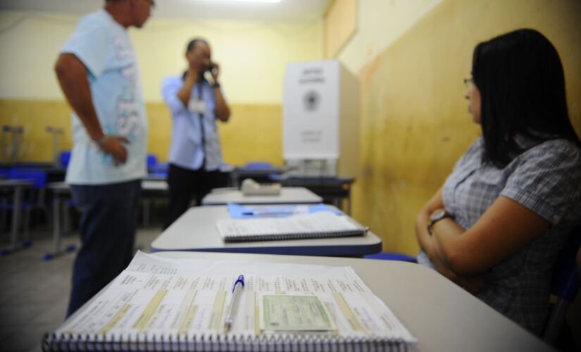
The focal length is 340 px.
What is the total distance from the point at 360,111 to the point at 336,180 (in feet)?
3.38

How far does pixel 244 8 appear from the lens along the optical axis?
5.07 metres

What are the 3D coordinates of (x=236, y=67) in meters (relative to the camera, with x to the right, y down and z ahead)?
(-0.88, -1.79, 5.64)

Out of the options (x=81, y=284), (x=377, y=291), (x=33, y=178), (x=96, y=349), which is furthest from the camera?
(x=33, y=178)

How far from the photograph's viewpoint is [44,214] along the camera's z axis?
16.3 feet

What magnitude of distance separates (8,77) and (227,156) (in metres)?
3.57

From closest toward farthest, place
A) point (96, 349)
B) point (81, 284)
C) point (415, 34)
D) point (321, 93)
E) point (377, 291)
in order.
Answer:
1. point (96, 349)
2. point (377, 291)
3. point (81, 284)
4. point (415, 34)
5. point (321, 93)

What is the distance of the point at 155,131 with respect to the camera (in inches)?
217

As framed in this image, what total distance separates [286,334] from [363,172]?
3049mm

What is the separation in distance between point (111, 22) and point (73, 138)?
1.73 ft

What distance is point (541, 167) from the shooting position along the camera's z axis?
0.81 meters

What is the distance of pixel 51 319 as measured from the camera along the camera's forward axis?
6.48 ft

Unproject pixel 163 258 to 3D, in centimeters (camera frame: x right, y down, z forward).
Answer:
(-23, 15, 62)

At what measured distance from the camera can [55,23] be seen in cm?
538

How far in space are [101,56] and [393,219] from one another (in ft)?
6.79

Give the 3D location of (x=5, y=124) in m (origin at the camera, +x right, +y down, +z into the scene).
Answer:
(-4.45, -0.80, 5.33)

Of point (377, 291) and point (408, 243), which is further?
point (408, 243)

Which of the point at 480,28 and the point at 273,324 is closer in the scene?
the point at 273,324

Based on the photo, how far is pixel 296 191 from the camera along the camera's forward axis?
1967mm

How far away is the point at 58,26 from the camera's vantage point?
5.39 m

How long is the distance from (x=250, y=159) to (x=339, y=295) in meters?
5.26

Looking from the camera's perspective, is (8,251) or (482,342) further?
(8,251)

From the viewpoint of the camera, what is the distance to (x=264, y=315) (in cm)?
41
